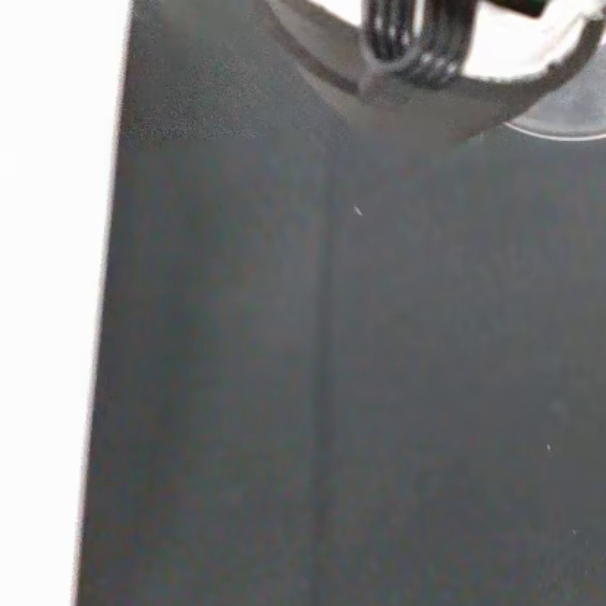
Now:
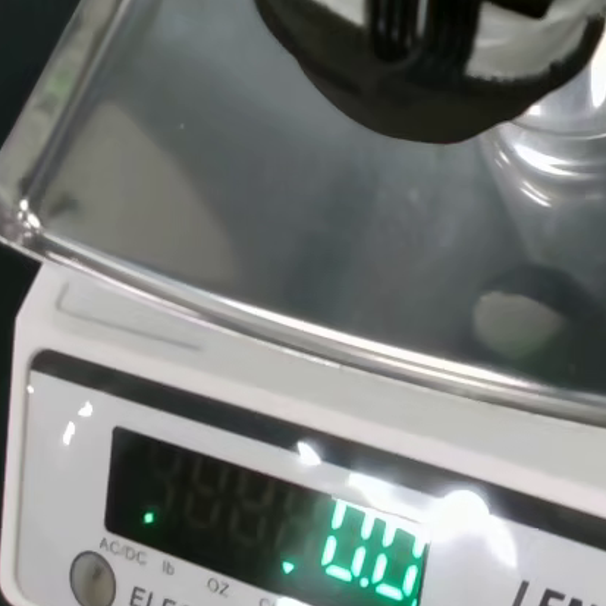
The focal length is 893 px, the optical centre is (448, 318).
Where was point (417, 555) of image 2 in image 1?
out of view
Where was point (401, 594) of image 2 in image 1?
out of view
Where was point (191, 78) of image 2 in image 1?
out of view
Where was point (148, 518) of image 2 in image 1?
out of view
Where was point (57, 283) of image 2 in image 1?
out of view
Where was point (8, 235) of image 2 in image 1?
out of view
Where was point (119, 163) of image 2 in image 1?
out of view
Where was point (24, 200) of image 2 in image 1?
out of view
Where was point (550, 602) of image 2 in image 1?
out of view
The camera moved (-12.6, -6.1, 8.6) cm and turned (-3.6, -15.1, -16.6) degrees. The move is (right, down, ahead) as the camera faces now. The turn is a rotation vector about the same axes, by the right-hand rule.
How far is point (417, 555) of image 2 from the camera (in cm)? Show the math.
Same point in image 1: out of view, so can't triangulate
Depth by eye ≈ 17.6 cm
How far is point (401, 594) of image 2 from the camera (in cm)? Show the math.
Same point in image 1: out of view, so can't triangulate
Depth by eye ≈ 17.9 cm
